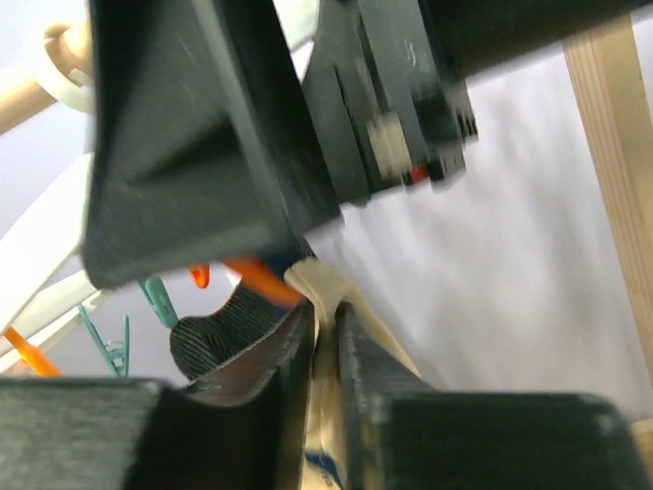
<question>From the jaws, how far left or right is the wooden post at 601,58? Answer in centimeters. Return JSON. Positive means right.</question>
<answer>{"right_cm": 13.4}</answer>
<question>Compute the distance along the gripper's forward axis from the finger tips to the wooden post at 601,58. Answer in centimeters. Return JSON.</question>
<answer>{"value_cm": 13.2}</answer>
